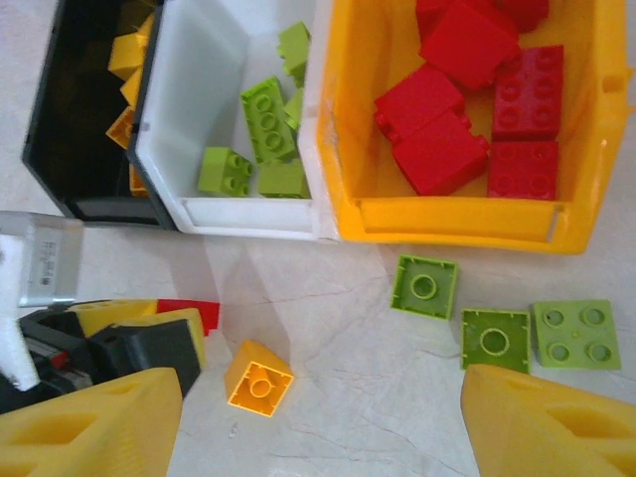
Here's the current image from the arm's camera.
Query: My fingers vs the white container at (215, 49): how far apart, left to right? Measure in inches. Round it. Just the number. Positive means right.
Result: -3
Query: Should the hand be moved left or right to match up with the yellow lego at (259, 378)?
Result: left
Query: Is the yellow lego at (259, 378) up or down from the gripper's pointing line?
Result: down
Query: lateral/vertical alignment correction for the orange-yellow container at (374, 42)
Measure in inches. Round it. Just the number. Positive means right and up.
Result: (1, 3)
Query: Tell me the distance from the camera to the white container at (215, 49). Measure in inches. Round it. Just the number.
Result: 11
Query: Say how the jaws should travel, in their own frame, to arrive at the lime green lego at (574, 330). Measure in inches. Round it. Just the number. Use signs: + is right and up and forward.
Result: (5, -2, 3)
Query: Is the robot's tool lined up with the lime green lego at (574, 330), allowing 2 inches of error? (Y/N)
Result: N
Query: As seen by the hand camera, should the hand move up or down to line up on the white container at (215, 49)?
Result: up
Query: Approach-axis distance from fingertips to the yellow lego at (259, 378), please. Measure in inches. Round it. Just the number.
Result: 4
